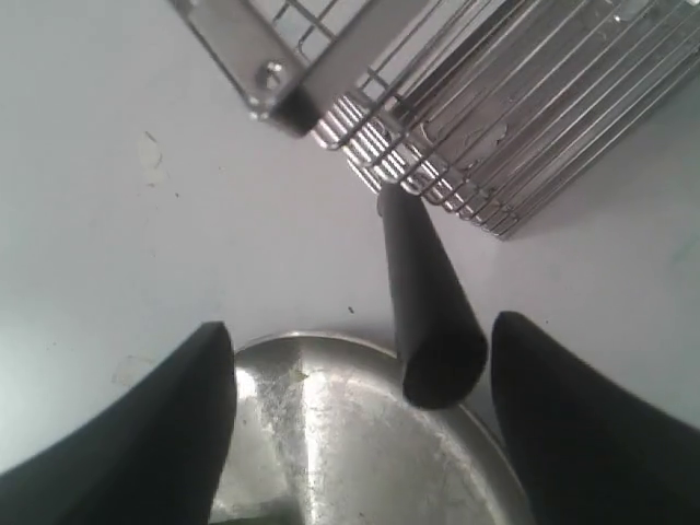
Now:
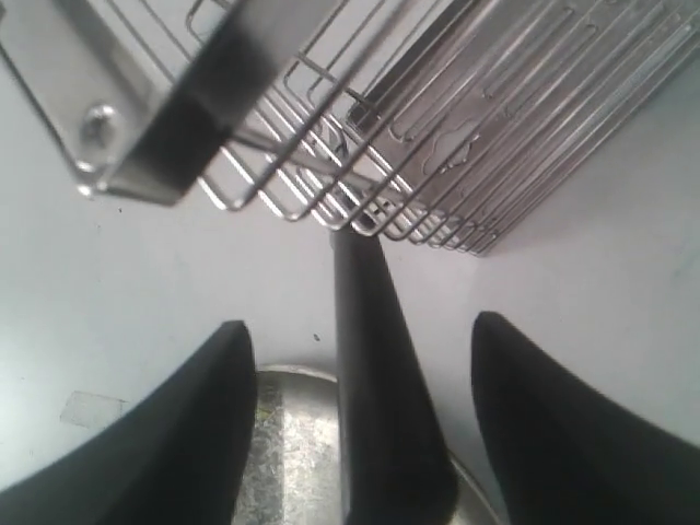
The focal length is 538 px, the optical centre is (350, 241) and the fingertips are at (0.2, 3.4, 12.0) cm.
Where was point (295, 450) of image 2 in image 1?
[328, 409]
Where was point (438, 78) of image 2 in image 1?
[466, 87]
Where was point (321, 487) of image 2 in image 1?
[351, 441]
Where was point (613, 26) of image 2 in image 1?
[621, 37]
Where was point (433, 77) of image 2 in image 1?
[463, 86]
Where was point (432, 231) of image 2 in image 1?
[463, 203]
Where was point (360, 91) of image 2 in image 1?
[402, 94]
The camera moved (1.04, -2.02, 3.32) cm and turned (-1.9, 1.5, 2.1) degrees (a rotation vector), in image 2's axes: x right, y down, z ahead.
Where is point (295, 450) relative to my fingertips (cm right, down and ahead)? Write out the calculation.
Match in image 1: (328, 409)
Lens distortion: small
Without the rotation = (328, 409) rotated by (1.9, -1.5, -2.1) degrees = (320, 391)
Parallax in y = 391 - 450 = -59 px
Pixels from centre = 391 - 241 = 150 px
Depth = (focal length · move down - pixels from centre · move ahead) / parallax = (538 · (-2.02) - 150 · 3.32) / (-59) = (-1086.76 - 498) / (-59) = -1584.76 / (-59) = 26.9 cm
Right of the camera = (x - centre x) · depth / focal length = (295 - 350) · 26.9 / 538 = -2.8 cm
Down from the camera = (y - centre y) · depth / focal length = (450 - 241) · 26.9 / 538 = 10.4 cm
From the fingertips = (right, down, depth) - fingertips = (-2.8, 10.4, 26.9) - (0.2, 3.4, 12.0) = (-3.0, 7.0, 14.9) cm
Would the fingertips close on that exact spot? no
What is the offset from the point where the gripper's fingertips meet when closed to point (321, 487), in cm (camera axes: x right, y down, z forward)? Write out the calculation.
Match in image 1: (351, 441)
Lens distortion: small
Without the rotation = (351, 441) rotated by (1.9, -1.5, -2.1) degrees = (344, 421)
Parallax in y = 421 - 487 = -66 px
Pixels from centre = 421 - 241 = 180 px
Depth = (focal length · move down - pixels from centre · move ahead) / parallax = (538 · (-2.02) - 180 · 3.32) / (-66) = (-1086.76 - 597.6) / (-66) = -1684.36 / (-66) = 25.5 cm
Right of the camera = (x - centre x) · depth / focal length = (321 - 350) · 25.5 / 538 = -1.4 cm
Down from the camera = (y - centre y) · depth / focal length = (487 - 241) · 25.5 / 538 = 11.7 cm
From the fingertips = (right, down, depth) - fingertips = (-1.4, 11.7, 25.5) - (0.2, 3.4, 12.0) = (-1.6, 8.3, 13.5) cm
Would the fingertips close on that exact spot? no
